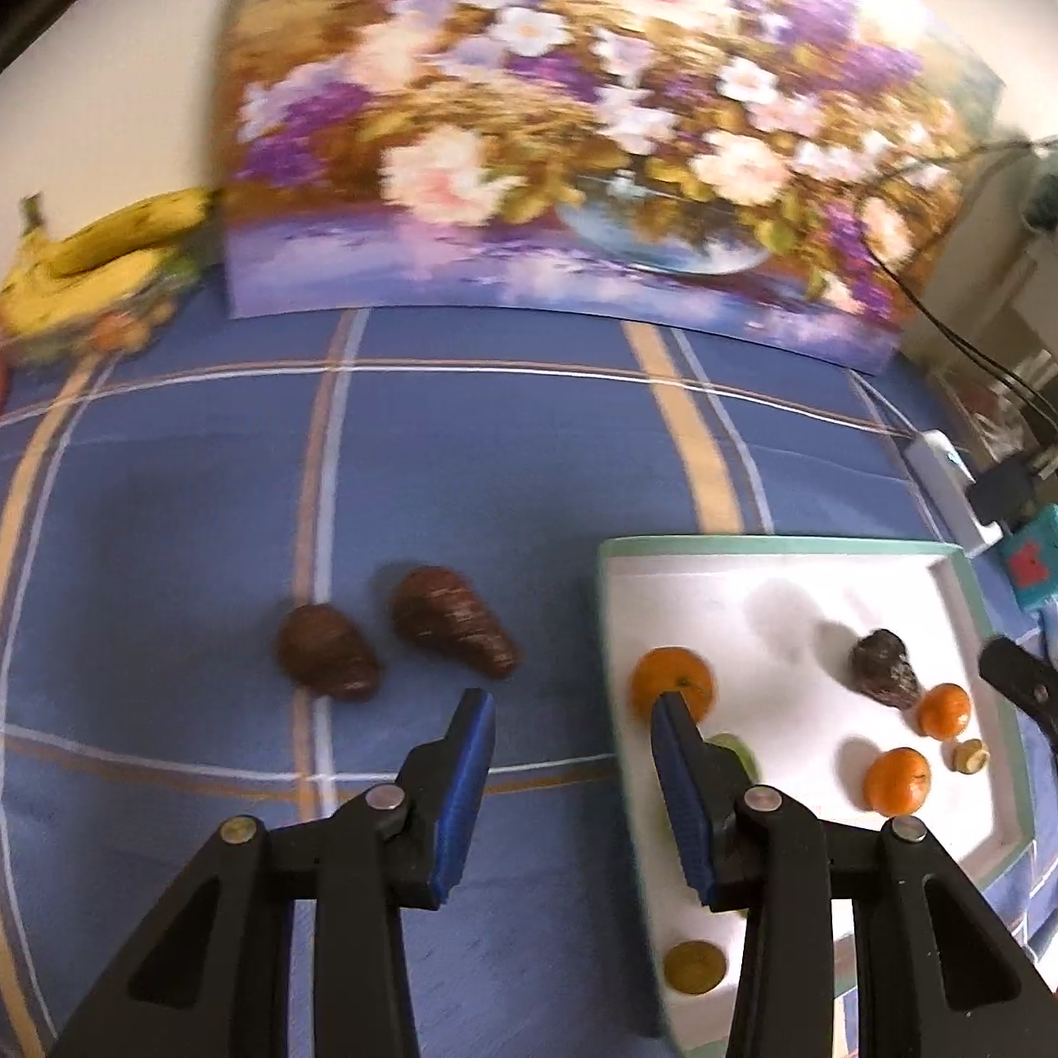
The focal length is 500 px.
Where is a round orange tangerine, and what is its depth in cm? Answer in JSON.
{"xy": [661, 672], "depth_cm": 19.7}
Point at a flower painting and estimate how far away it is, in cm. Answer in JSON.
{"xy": [706, 162], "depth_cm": 25.2}
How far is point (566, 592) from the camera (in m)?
0.233
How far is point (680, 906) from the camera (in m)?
0.176
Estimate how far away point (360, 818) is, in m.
0.067
